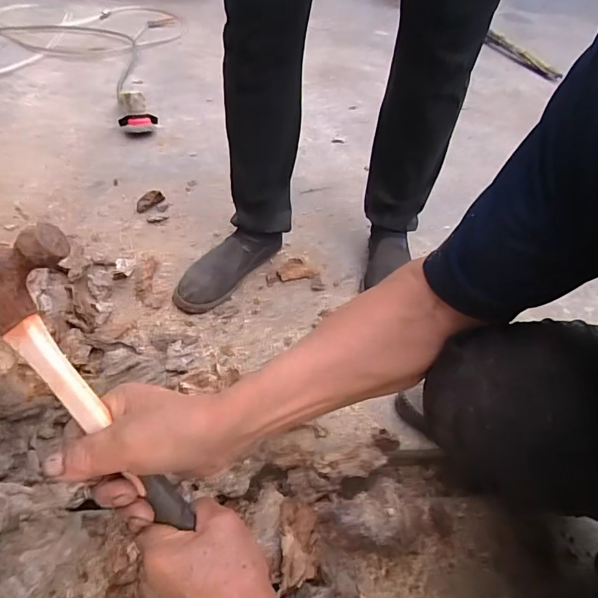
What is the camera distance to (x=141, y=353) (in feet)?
2.43

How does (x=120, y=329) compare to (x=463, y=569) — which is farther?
(x=120, y=329)

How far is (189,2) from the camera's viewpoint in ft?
7.38

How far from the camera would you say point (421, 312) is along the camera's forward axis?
0.37m

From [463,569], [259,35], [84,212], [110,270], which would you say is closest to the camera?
[463,569]

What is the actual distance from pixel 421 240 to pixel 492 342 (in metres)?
0.73

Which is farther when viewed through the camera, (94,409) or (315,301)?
(315,301)

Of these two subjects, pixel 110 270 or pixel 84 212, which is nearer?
pixel 110 270

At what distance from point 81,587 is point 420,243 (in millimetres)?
891

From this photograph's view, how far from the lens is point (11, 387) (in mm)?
339

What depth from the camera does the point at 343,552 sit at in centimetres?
56.6

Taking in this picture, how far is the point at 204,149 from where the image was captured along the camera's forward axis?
4.098ft

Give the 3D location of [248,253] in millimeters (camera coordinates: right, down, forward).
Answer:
(-100, -90, 862)

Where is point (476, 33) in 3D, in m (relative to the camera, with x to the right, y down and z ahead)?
(0.269, -0.402, 0.662)

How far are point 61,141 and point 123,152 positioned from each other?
7.18 inches

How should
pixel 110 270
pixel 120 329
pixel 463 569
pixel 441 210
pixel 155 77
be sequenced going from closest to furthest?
1. pixel 463 569
2. pixel 120 329
3. pixel 110 270
4. pixel 441 210
5. pixel 155 77

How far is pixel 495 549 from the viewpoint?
58.3cm

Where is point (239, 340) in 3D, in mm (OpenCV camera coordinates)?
(-106, 75, 788)

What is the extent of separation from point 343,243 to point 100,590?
0.76 m

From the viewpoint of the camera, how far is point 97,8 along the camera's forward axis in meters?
2.06

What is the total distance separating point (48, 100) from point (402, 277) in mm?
1452

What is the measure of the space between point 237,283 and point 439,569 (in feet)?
1.86

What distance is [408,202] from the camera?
0.87 meters
